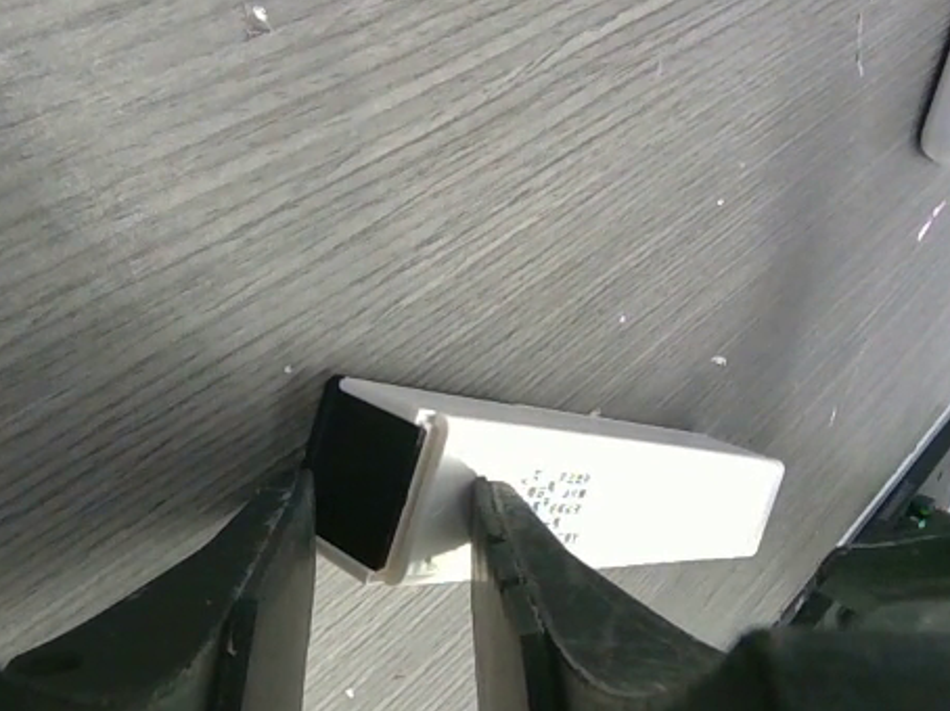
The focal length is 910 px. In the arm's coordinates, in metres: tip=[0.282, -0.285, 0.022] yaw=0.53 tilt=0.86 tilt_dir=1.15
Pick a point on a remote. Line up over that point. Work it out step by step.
Remote: pixel (622, 494)
Spot straight below the gripper: (380, 493)
Gap right in the picture ≈ 0.058 m
Gap up in the picture ≈ -0.019 m
Picture right, in the arm's axes = (cos(yaw), sin(yaw)) = (cos(0.53), sin(0.53)) = (0.863, 0.506)
Picture up, in the arm's axes = (-sin(yaw), cos(yaw)) = (-0.506, 0.863)
Move = gap right × picture right + gap up × picture up = 0.058 × (0.863, 0.506) + (-0.019) × (-0.506, 0.863) = (0.060, 0.013) m
New position = tip + move = (0.282, -0.285) + (0.060, 0.013) = (0.342, -0.272) m
Distance to move = √(0.060² + 0.013²) = 0.061 m
Lined up already (within 0.02 m)? 0.061 ≥ 0.02, so no
